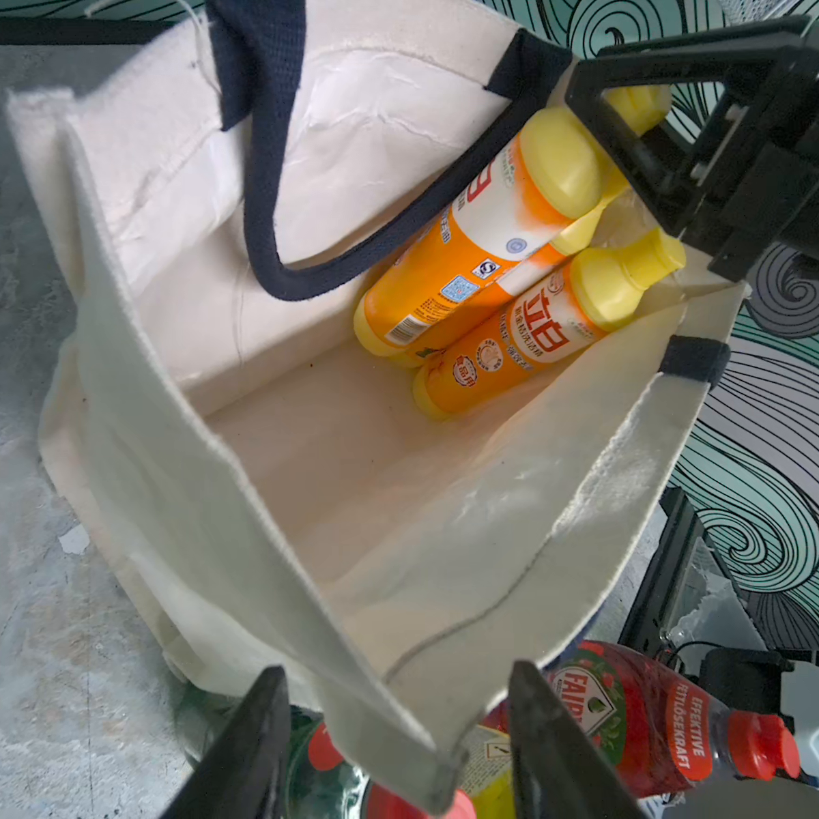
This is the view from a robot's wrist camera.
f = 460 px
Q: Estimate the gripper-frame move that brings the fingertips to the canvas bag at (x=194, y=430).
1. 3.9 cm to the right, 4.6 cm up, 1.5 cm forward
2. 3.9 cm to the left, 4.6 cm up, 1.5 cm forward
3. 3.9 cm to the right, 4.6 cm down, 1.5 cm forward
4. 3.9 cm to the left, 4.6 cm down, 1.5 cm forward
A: 2
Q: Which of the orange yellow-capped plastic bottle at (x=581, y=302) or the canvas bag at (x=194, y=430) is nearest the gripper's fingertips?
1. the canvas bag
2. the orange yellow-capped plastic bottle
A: 1
